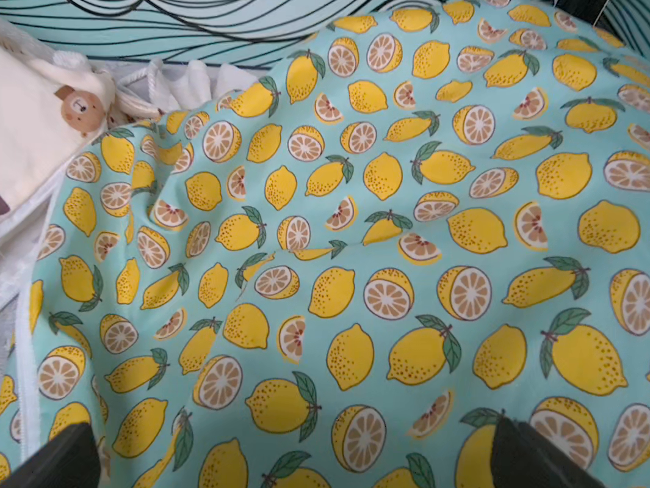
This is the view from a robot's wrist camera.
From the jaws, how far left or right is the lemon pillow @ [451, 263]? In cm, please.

Right 7.1 centimetres.

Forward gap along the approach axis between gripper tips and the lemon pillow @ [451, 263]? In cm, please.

8.3 centimetres.

